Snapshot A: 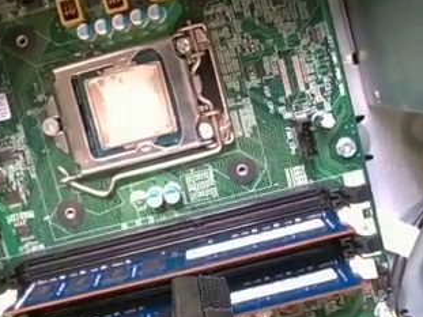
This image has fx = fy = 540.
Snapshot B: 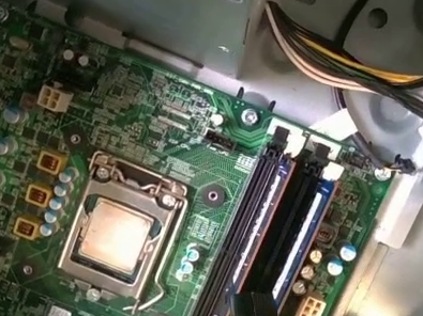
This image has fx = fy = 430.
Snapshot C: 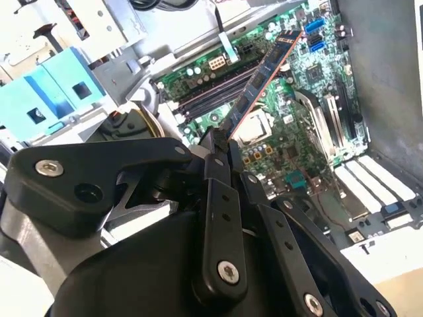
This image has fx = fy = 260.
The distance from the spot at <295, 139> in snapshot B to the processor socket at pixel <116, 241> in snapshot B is 4 inches.
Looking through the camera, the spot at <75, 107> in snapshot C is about 8 inches away.
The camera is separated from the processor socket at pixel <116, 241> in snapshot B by 8 inches.
